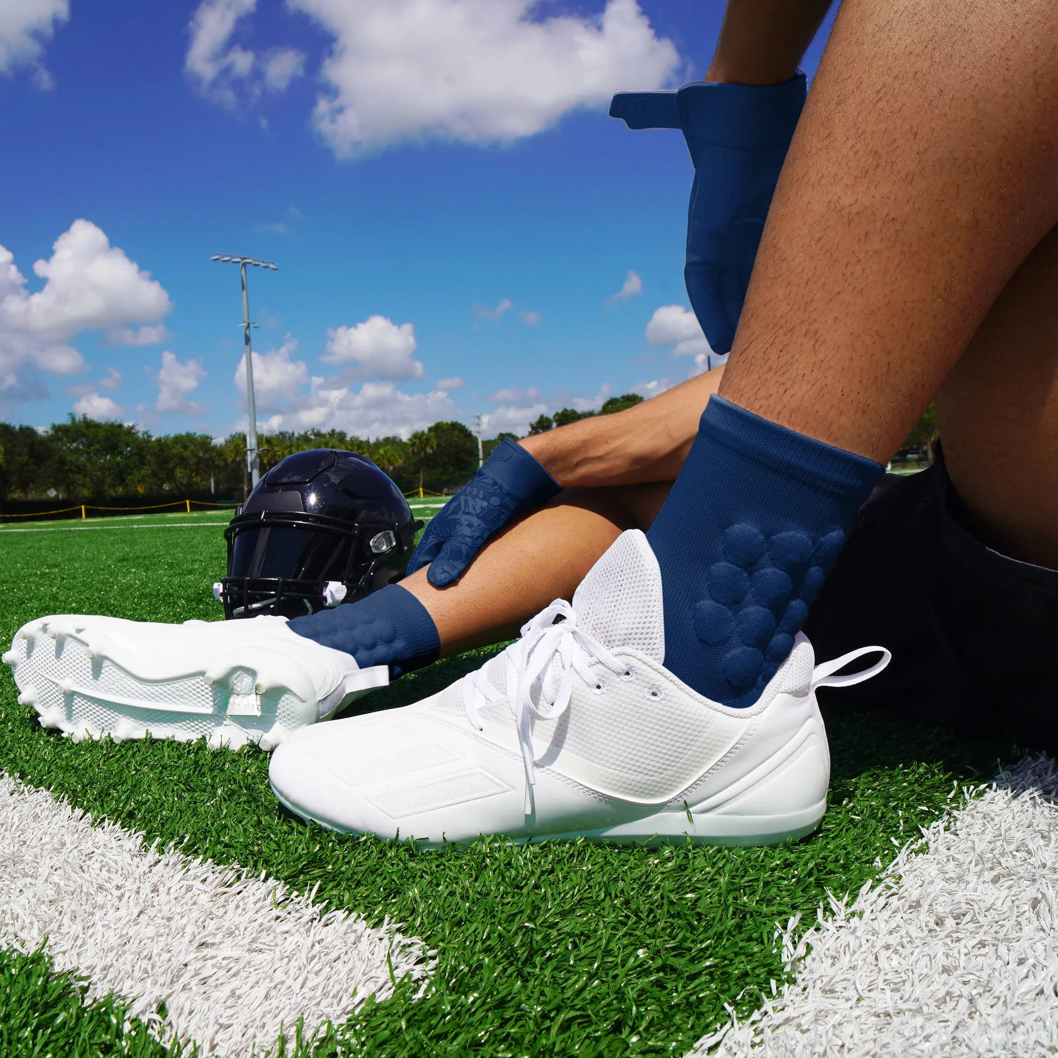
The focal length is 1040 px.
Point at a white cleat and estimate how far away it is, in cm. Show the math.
Location: (578, 738)
Opposite edges: (269, 767), (887, 661)
Span in the image = √((887 - 269)² + (767 - 661)²) = 627 px
Physical span ≈ 34.7 cm
Distance from the camera = focal length · physical span / span in the image = 1040 · 34.7 / 627 = 57.6 cm
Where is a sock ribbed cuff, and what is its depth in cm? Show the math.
Location: (789, 451)
Opposite edges: (702, 415), (872, 487)
Span in the image = √((872 - 702)² + (487 - 415)²) = 185 px
Physical span ≈ 9.4 cm
Distance from the camera = focal length · physical span / span in the image = 1040 · 9.4 / 185 = 52.8 cm
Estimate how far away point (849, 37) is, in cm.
50.5
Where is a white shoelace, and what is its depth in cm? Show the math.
Location: (538, 671)
Opposite edges: (482, 730), (575, 612)
Span in the image = √((575 - 482)² + (730 - 612)²) = 150 px
Physical span ≈ 8.5 cm
Distance from the camera = focal length · physical span / span in the image = 1040 · 8.5 / 150 = 58.9 cm
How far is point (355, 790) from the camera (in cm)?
57.8
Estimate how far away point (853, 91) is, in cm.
49.9
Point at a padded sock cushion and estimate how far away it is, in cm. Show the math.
Location: (750, 546)
Opposite edges: (706, 694), (784, 427)
Span in the image = √((784 - 706)² + (694 - 427)²) = 278 px
Physical span ≈ 14.7 cm
Distance from the camera = focal length · physical span / span in the image = 1040 · 14.7 / 278 = 55.0 cm
